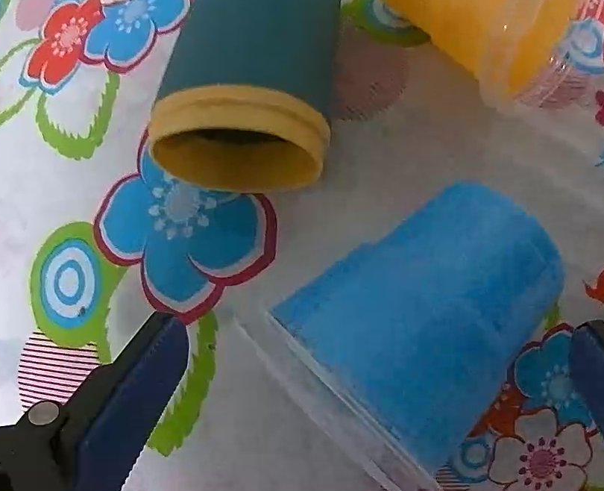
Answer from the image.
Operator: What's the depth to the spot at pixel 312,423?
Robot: approximately 0.162 m
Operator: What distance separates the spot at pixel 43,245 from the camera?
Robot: approximately 0.200 m
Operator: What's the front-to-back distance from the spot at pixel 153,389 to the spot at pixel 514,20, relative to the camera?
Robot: approximately 0.021 m
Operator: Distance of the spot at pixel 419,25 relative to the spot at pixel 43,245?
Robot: approximately 0.202 m
